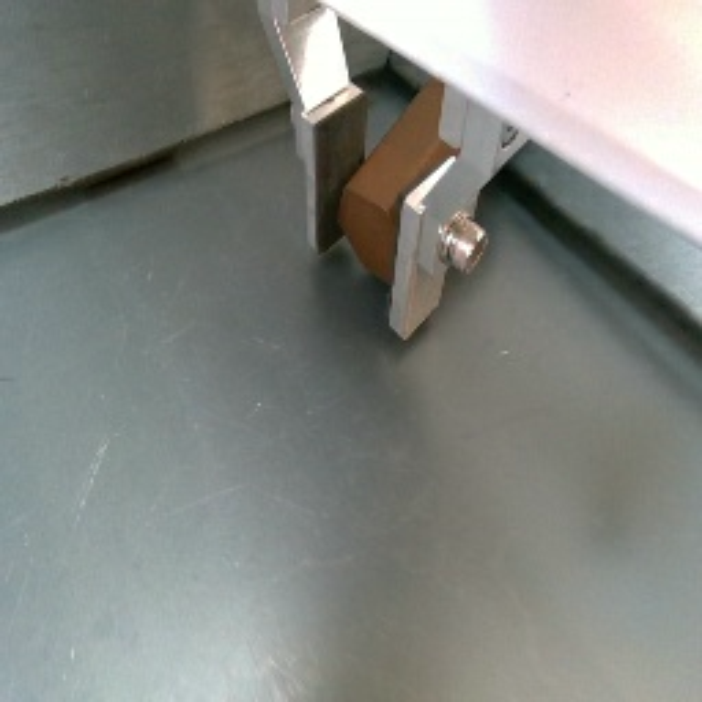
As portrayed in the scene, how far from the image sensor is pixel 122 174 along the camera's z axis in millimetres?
179

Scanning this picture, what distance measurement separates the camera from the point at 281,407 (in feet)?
0.424

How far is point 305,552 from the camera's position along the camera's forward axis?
0.109m

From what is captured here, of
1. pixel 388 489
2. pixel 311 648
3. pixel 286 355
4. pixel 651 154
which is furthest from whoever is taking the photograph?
pixel 286 355

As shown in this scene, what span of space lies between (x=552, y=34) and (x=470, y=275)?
0.102 m

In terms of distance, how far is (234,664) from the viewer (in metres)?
0.096

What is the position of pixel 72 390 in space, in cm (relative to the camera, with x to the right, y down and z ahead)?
(-8.1, 0.8, 12.7)

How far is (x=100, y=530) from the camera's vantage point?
108 millimetres

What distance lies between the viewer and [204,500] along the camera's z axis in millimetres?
114

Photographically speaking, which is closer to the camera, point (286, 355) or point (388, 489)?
point (388, 489)

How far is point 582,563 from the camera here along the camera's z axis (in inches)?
4.39

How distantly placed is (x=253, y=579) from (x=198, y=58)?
159 mm

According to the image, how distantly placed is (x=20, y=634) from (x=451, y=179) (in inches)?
5.05

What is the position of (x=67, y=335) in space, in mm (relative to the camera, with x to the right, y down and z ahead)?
(-89, -4, 137)

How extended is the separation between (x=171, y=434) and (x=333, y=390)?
0.158 ft

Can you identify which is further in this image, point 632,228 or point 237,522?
point 632,228

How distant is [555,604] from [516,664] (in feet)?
0.053

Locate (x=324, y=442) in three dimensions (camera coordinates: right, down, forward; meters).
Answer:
(-0.005, 0.019, 0.124)

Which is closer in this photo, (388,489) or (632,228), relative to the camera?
(388,489)

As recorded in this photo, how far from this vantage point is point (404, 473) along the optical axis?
0.121m

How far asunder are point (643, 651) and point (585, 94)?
3.87 inches

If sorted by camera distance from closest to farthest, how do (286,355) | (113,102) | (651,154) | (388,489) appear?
(651,154) < (388,489) < (286,355) < (113,102)

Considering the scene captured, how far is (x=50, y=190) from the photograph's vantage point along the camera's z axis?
16.0cm
